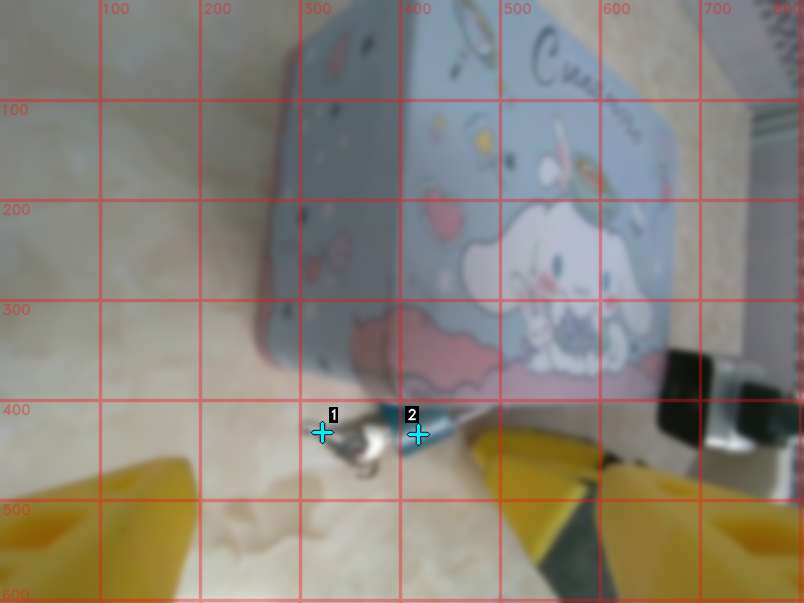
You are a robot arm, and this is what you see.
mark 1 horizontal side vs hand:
left
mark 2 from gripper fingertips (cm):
11.5
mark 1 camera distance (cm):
19.2
